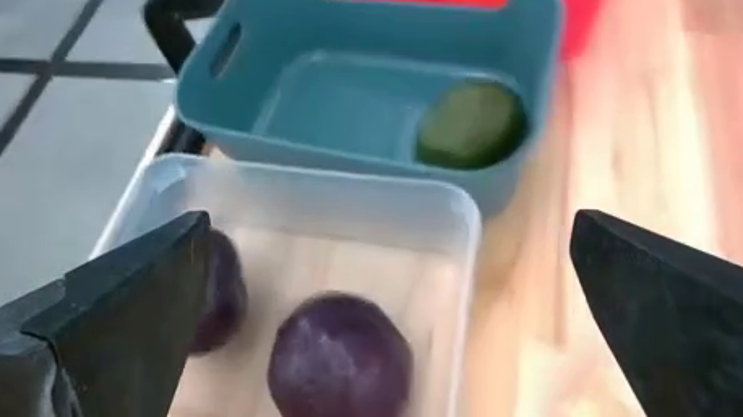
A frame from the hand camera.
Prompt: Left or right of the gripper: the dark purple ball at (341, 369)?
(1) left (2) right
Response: (1)

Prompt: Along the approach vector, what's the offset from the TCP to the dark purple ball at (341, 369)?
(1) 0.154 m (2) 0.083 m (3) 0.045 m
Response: (2)

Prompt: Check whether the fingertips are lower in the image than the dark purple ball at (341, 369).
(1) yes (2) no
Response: (2)

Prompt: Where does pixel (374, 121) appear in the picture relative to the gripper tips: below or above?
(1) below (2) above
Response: (2)

